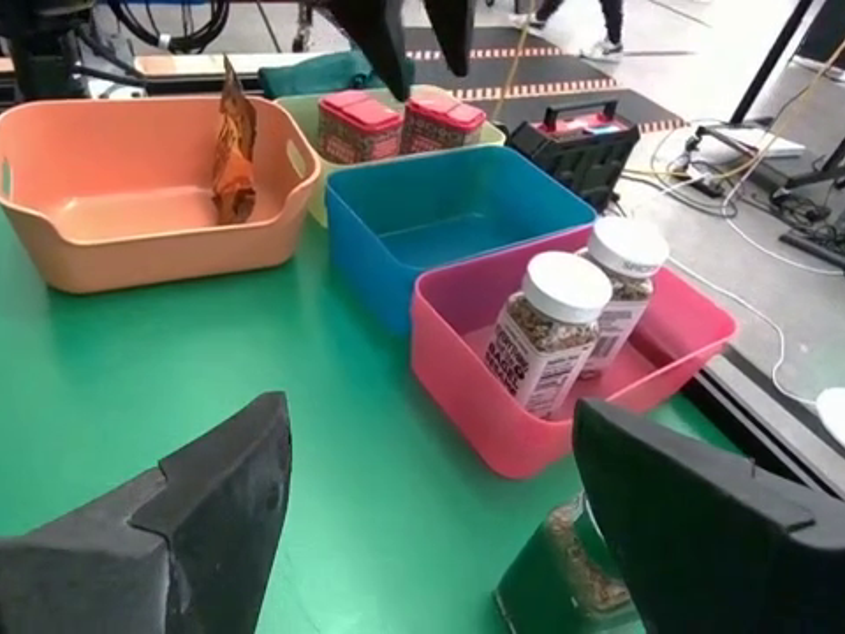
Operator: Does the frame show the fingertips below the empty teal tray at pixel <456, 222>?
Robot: Yep.
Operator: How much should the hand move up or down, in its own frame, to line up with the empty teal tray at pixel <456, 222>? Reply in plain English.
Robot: The gripper's vertical error to the empty teal tray at pixel <456, 222>, expressed in its own frame, is 4.6 centimeters down.
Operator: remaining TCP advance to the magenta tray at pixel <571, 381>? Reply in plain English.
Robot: Approx. 20.8 centimeters.
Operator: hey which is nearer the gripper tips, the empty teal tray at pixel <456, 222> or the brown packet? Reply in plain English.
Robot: Looks like the brown packet.
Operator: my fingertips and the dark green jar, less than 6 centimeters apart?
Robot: nope
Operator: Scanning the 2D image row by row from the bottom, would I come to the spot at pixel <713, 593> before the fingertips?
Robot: Yep.
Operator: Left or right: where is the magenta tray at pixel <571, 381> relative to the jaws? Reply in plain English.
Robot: Easy: right.
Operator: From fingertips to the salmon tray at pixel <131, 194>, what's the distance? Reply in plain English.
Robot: Around 44.3 centimeters to the salmon tray at pixel <131, 194>.
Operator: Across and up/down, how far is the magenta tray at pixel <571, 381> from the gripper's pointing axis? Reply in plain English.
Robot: To line the gripper up with the magenta tray at pixel <571, 381> in its own frame, it should move 9.9 centimeters right and 9.7 centimeters down.
